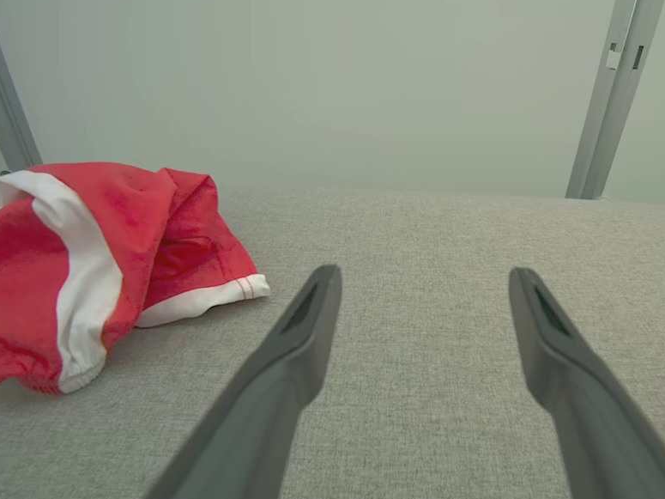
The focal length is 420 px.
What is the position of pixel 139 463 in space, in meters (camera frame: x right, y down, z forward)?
(-0.088, 0.098, 0.205)

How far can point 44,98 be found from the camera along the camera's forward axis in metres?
0.794

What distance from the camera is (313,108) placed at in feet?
2.370

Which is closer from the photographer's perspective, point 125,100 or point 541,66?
point 541,66

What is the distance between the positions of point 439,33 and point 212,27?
1.149 feet

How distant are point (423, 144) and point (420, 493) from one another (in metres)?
0.626

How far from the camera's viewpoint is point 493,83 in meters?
0.648

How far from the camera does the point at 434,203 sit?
42.3 centimetres

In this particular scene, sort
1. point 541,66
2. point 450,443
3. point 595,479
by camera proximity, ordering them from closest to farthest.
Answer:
point 595,479
point 450,443
point 541,66

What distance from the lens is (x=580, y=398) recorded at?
0.210ft

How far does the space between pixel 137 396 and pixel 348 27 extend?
59.9 centimetres

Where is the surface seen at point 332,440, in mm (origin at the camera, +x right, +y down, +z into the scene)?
(0, 92, 203)

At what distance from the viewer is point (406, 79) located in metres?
0.670

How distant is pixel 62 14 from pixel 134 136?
0.667 ft

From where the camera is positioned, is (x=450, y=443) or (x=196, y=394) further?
(x=196, y=394)

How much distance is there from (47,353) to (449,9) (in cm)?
64.3

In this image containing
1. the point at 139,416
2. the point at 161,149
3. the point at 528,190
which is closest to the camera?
the point at 139,416

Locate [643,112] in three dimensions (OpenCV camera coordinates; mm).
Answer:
(521, -235, 629)

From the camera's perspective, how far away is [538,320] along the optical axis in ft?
0.260

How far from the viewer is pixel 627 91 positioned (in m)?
0.619

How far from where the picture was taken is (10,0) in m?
0.715

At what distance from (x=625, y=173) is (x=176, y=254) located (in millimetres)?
758

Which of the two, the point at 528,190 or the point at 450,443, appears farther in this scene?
the point at 528,190
